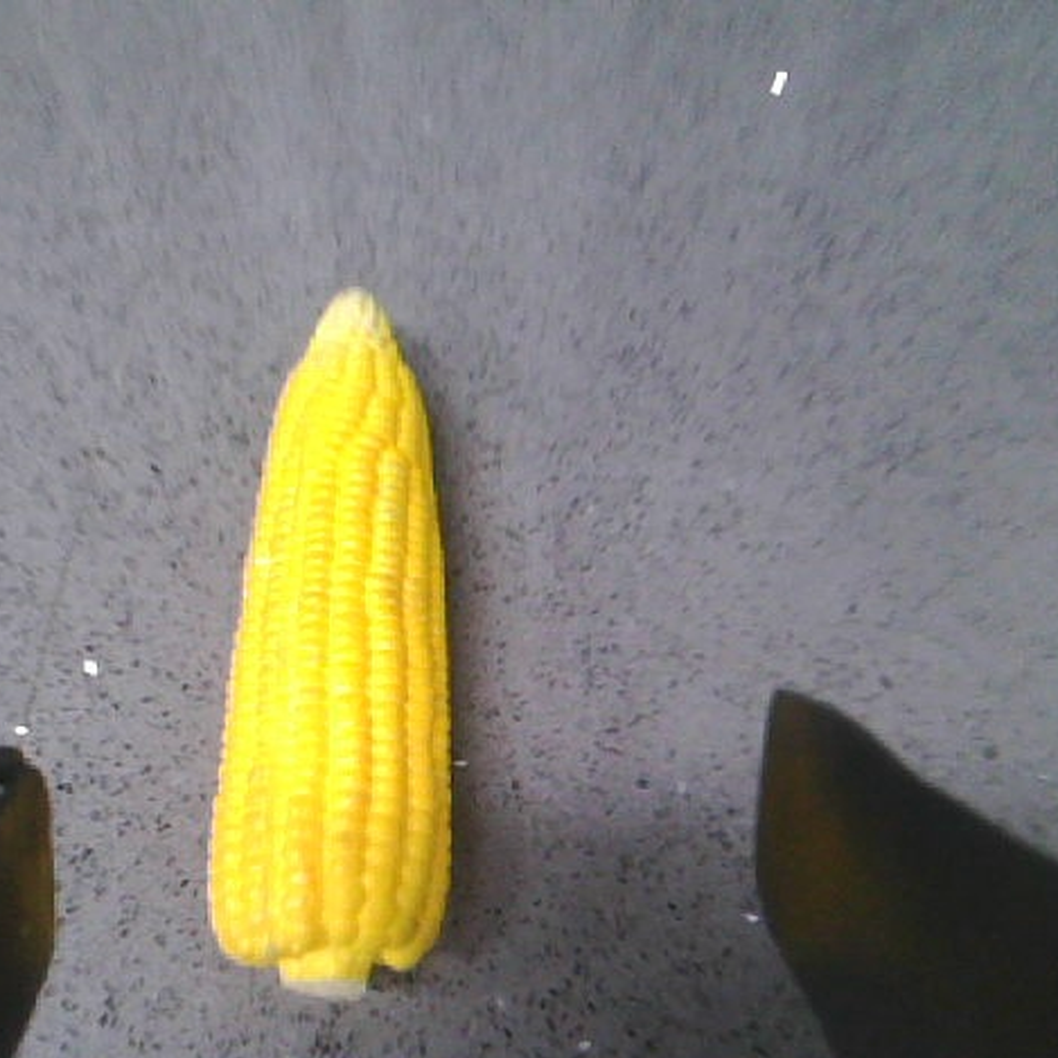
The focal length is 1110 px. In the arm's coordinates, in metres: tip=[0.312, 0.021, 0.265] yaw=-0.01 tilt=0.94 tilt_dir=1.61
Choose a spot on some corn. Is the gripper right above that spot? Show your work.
Corn: pixel (334, 790)
Where the gripper would land: (474, 1044)
Gap right in the image ≈ -0.024 m
Gap up in the image ≈ 0.040 m
Image right, in the arm's axes = (cos(yaw), sin(yaw)) = (cos(-0.01), sin(-0.01)) = (1.000, -0.010)
Image up, in the arm's axes = (-sin(yaw), cos(yaw)) = (0.010, 1.000)
Move = gap right × image right + gap up × image up = -0.024 × (1.000, -0.010) + 0.040 × (0.010, 1.000) = (-0.024, 0.040) m
Goal = tip + move = (0.312, 0.021) + (-0.024, 0.040) = (0.288, 0.061) m
Length of the move = √((-0.024)² + 0.040²) = 0.047 m
Lined up (within 0.02 m)? 0.047 ≥ 0.02, so no
